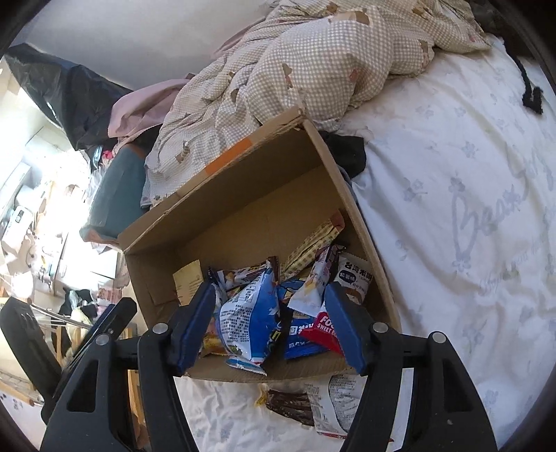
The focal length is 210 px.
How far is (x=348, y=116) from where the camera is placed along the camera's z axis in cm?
30.7

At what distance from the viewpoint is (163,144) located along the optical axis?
59.8 centimetres

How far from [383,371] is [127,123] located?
1.050 meters

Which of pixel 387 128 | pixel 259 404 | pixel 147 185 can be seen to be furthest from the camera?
pixel 147 185

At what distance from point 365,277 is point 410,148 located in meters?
0.178

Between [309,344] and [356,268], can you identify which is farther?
[356,268]

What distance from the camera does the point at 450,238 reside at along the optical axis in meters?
0.161

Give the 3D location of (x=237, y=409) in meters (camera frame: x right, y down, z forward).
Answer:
(-0.047, 0.260, 0.230)

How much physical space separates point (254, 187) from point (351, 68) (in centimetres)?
23.0

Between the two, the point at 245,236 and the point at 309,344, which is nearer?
the point at 309,344

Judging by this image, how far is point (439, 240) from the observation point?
16.9 centimetres

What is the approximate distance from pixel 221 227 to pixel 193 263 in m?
0.062

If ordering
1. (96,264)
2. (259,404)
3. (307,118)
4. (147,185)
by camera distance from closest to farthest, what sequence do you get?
(307,118) < (259,404) < (147,185) < (96,264)

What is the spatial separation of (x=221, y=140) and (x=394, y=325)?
1.545 feet

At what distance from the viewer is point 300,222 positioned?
24.1cm

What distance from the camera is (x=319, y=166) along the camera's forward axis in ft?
0.746

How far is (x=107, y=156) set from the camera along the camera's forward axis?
0.751 meters

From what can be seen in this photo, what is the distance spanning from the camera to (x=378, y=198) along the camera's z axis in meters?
0.232

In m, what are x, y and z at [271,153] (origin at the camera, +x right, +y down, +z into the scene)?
(0.001, -0.062, 0.165)

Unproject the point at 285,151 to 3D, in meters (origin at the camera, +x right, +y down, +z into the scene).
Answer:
(0.014, -0.066, 0.169)

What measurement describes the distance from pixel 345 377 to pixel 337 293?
0.340 feet

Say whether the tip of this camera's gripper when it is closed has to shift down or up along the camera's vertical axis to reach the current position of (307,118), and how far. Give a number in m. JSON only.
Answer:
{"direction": "up", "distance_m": 0.115}

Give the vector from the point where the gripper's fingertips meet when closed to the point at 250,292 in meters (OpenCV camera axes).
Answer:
(-0.018, 0.020, 0.061)

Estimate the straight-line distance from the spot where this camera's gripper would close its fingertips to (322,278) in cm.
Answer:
7.8

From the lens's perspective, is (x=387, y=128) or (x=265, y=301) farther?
(x=387, y=128)

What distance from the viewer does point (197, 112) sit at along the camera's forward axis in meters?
0.526

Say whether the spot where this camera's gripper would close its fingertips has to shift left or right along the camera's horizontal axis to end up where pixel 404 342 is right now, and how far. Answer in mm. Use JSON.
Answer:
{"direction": "right", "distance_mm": 54}
